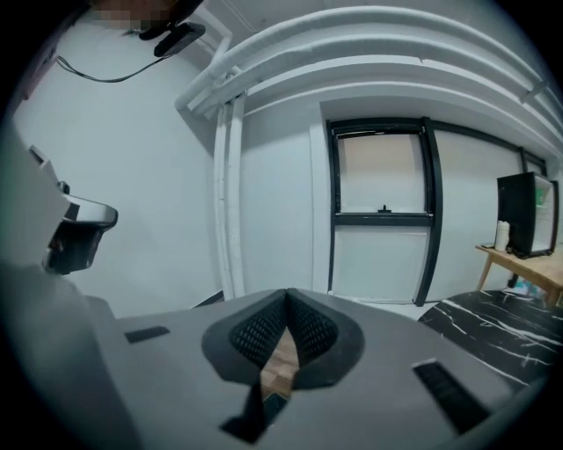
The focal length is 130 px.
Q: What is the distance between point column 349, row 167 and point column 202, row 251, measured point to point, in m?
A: 1.601 m
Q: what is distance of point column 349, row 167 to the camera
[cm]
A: 105.1 cm
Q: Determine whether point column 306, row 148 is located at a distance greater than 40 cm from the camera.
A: yes
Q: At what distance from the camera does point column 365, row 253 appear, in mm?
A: 1054 mm
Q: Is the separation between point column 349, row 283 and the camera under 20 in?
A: no
